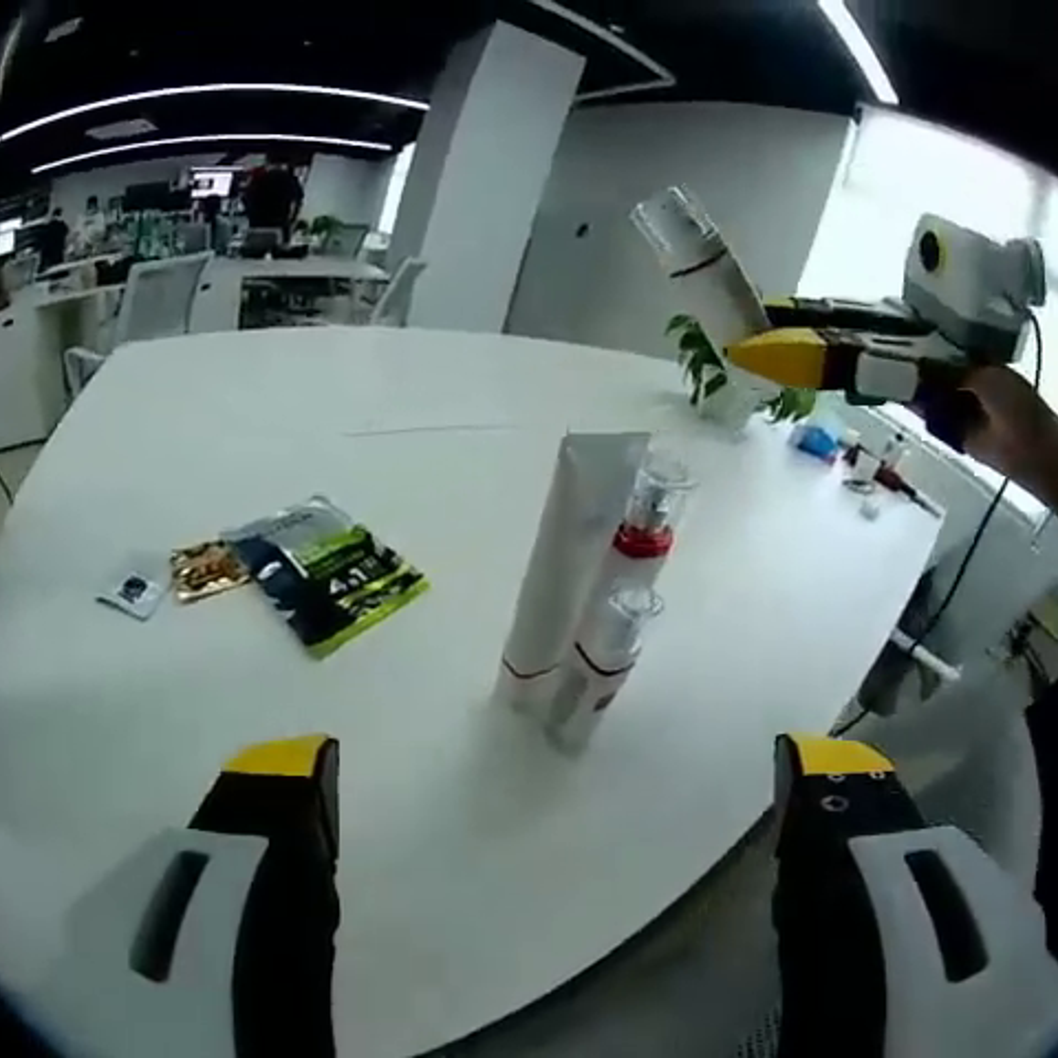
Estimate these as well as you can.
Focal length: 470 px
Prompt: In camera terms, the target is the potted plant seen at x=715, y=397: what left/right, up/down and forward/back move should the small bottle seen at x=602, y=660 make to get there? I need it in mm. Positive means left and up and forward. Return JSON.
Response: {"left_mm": -345, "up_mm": 376, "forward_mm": 796}

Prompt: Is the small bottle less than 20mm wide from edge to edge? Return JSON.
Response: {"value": false}

